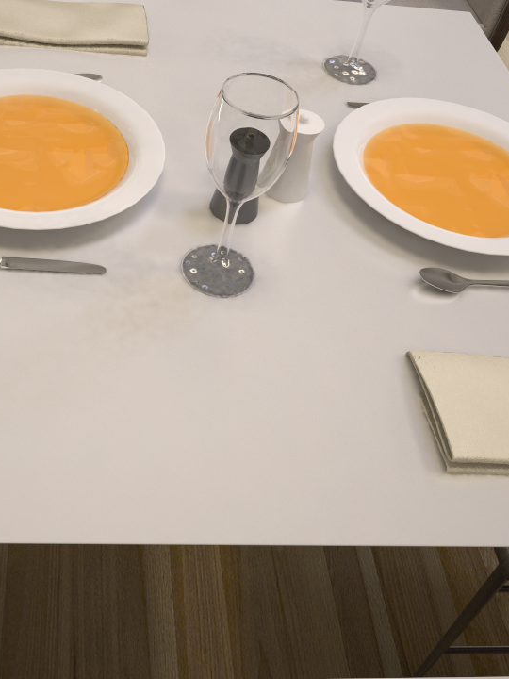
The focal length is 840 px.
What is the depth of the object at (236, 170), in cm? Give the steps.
Endpoints: (269, 75), (202, 293)
Real span ≈ 23.2 cm
Apparent span = √((269 − 202)² + (293 − 75)²) = 228 px
Distance from the camera = focal length × real span ÷ apparent span = 840 × 23.2 ÷ 228 = 85.5 cm
